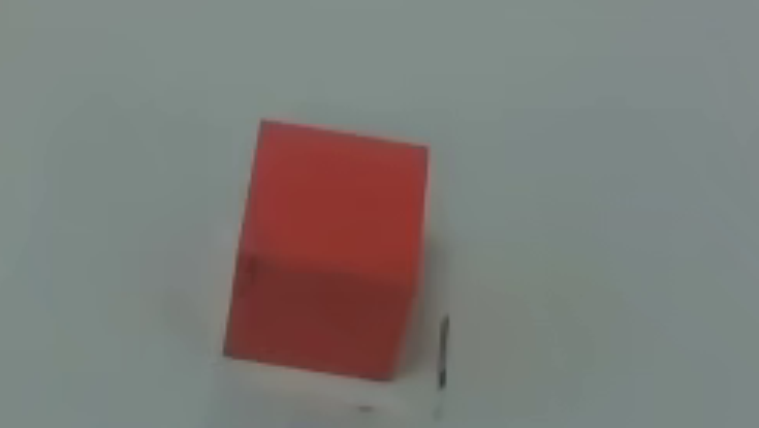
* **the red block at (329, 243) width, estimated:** 3.9 cm
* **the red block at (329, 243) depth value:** 40.7 cm
